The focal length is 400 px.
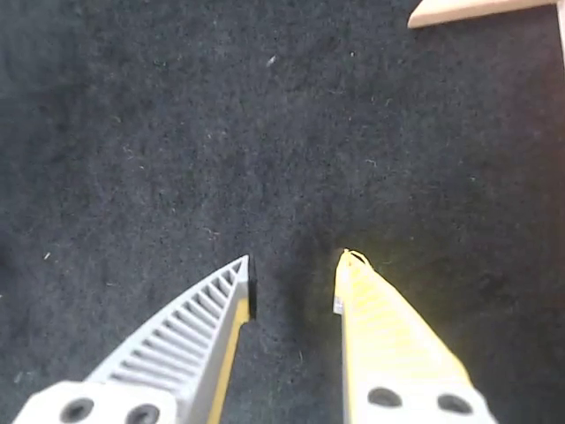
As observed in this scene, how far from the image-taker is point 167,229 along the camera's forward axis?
0.151m

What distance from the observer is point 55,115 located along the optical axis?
0.529ft

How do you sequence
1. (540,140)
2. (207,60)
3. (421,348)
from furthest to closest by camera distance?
(207,60) > (540,140) > (421,348)

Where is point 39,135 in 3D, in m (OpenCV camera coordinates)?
(-0.094, -0.029, 0.162)

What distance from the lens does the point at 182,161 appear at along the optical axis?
15.1 cm

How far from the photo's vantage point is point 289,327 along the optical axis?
0.141 metres

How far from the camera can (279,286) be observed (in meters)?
0.143

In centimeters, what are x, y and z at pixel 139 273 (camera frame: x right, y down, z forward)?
(-5.0, 2.5, 15.1)

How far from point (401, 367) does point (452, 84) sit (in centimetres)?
9.9

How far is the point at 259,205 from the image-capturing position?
0.146 metres

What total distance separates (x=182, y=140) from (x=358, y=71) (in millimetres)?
69

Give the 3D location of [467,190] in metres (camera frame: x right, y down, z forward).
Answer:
(0.065, -0.005, 0.135)

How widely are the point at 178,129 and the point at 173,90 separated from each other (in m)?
0.015

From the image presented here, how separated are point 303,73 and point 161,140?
0.058 m

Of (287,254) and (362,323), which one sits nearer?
(362,323)

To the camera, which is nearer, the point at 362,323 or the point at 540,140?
the point at 362,323

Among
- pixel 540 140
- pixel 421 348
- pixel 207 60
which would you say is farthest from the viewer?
pixel 207 60

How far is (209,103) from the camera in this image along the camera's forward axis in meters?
0.151

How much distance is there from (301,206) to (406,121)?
4.7 centimetres

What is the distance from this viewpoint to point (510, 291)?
0.428 feet

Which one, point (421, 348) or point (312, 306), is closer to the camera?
point (421, 348)

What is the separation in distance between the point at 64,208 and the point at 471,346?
0.156m

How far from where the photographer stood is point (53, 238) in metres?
0.158
